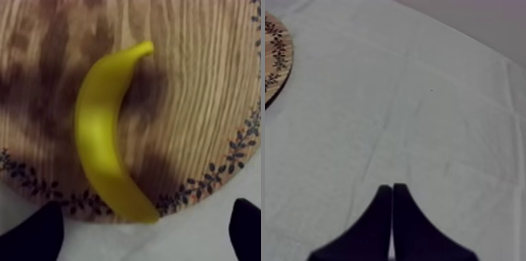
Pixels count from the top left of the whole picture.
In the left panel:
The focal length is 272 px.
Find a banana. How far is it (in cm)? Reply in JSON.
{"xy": [99, 138], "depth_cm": 21.1}
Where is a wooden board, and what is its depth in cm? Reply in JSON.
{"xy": [207, 82], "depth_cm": 24.0}
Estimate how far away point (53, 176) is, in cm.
24.3
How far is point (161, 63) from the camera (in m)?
0.233
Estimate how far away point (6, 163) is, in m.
0.234
